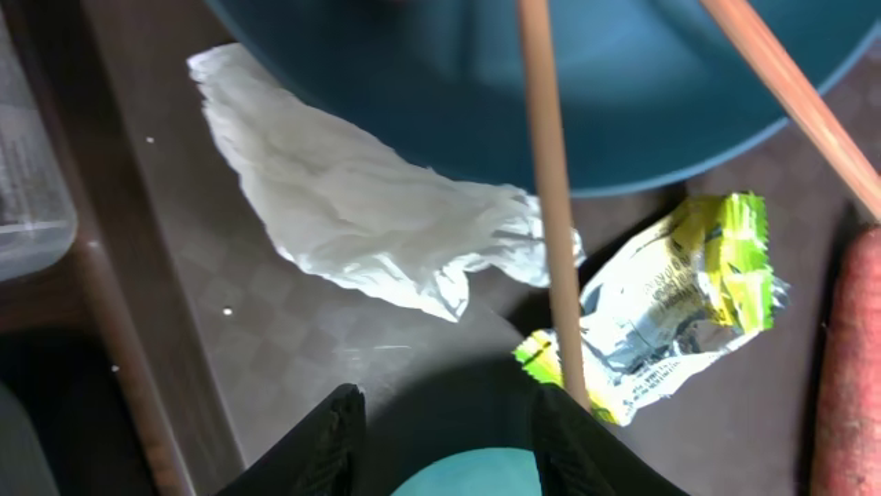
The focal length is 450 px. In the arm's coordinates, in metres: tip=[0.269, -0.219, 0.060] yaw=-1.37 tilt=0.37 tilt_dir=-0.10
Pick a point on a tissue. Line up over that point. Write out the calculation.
Tissue: at (387, 228)
Going straight down, the gripper lands at: (419, 322)
Offset right in the picture: about -0.011 m
Offset up in the picture: about 0.036 m
Picture right, in the arm's axes = (cos(yaw), sin(yaw)) = (cos(-1.37), sin(-1.37)) = (0.199, -0.980)
Picture up, in the arm's axes = (-sin(yaw), cos(yaw)) = (0.980, 0.199)
Move = offset right * picture right + offset up * picture up = -0.011 * (0.199, -0.980) + 0.036 * (0.980, 0.199) = (0.033, 0.018) m
Goal = tip + move = (0.269, -0.219) + (0.033, 0.018) = (0.302, -0.201) m
Length of the move = sqrt(0.033^2 + 0.018^2) = 0.038 m
Lined up already (within 0.02 m)? 0.038 >= 0.02, so no
